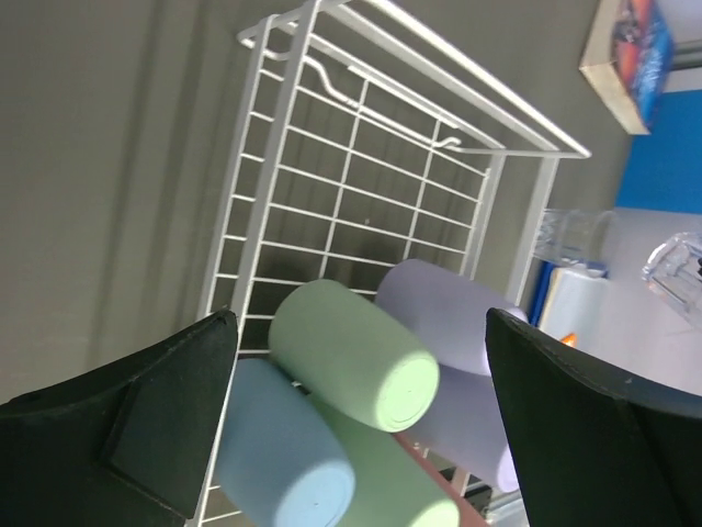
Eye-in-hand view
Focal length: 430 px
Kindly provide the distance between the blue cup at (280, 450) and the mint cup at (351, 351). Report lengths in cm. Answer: ~6.6 centimetres
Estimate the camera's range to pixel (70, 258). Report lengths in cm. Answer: ~26.2 centimetres
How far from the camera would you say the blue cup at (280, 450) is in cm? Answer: ~22.7 centimetres
